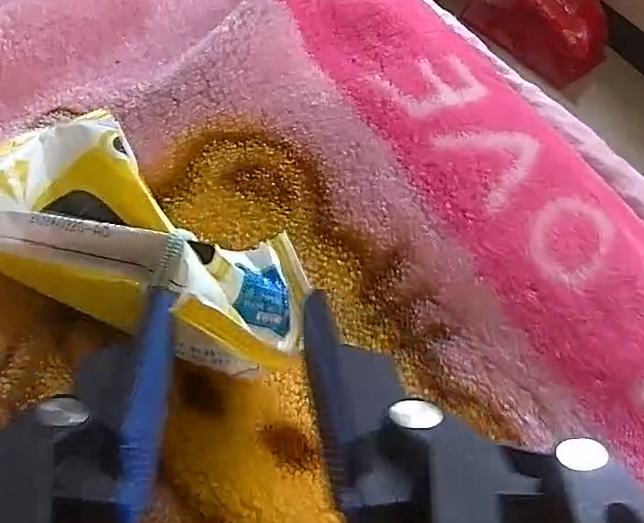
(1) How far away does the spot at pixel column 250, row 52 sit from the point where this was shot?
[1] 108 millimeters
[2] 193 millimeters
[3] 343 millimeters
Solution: 2
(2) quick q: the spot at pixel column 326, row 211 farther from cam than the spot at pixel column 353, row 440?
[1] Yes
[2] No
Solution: 1
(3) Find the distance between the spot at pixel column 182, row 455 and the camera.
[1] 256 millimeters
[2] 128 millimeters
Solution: 2
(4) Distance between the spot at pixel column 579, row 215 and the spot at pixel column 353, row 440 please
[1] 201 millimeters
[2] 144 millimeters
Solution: 2
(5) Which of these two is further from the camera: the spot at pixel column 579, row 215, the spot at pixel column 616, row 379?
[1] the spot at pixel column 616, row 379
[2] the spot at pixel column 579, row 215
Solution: 2
